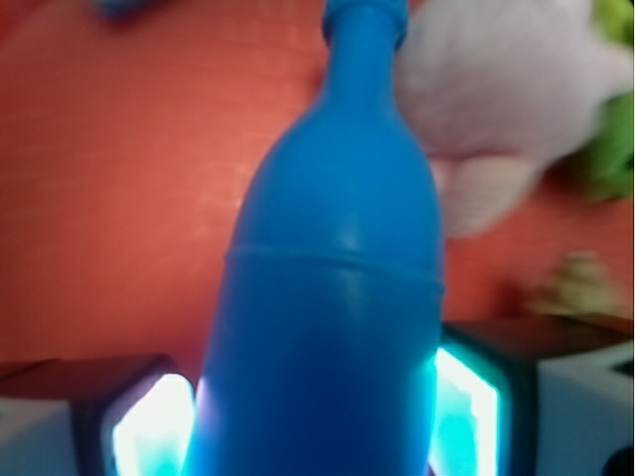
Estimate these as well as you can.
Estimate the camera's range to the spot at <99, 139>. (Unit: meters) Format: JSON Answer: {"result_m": 0.09}
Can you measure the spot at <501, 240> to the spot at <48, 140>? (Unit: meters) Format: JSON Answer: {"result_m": 0.14}
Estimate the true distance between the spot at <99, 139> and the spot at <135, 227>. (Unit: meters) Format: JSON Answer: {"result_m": 0.03}
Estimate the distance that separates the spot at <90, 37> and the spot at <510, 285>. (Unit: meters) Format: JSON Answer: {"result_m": 0.15}
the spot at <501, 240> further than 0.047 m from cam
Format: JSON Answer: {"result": true}
